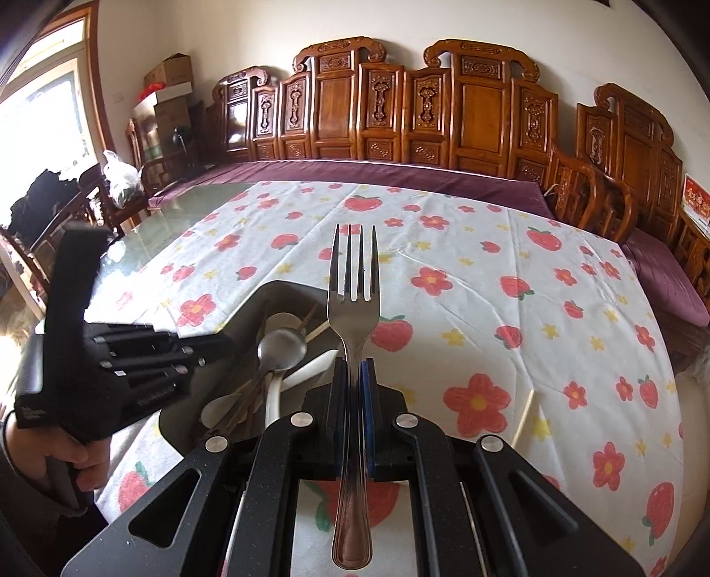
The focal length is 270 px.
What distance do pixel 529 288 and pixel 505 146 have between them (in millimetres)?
934

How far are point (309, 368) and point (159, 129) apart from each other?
2.003m

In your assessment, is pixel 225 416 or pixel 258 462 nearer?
pixel 258 462

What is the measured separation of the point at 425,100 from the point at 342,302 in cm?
123.5

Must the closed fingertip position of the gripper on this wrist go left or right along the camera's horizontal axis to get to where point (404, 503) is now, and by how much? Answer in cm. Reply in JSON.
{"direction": "right", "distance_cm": 4.0}

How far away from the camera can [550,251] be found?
0.399m

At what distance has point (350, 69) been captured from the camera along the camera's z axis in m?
0.977

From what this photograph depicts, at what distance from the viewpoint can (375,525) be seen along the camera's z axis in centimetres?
16.1

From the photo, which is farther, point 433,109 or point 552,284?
point 433,109

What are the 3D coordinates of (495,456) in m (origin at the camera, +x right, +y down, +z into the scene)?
(0.039, 0.043, 0.059)

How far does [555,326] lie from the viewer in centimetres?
28.4

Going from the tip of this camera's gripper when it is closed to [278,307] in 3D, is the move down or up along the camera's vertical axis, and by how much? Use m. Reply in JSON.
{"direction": "up", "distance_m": 0.027}

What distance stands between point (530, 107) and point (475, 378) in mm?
1198

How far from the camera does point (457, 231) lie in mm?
452

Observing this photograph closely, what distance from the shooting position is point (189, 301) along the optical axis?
37.2cm

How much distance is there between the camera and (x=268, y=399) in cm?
22.1

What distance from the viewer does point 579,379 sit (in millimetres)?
224

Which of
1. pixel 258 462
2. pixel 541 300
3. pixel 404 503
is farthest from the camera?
pixel 541 300

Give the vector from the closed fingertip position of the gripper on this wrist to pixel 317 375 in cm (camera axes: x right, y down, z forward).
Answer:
(-3.5, 3.5, 12.1)

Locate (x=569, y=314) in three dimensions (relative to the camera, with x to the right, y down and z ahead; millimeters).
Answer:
(302, 20, 294)

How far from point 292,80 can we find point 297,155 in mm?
464

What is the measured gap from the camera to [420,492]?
0.052m

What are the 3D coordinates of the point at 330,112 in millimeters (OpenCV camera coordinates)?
(-116, -941, 1141)

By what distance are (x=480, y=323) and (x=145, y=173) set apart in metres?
1.893

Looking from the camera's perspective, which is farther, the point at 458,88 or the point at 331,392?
the point at 458,88

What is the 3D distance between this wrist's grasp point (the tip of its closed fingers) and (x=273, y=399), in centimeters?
12.6

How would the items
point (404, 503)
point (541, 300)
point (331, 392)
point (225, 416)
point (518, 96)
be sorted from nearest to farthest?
point (331, 392) → point (404, 503) → point (225, 416) → point (541, 300) → point (518, 96)
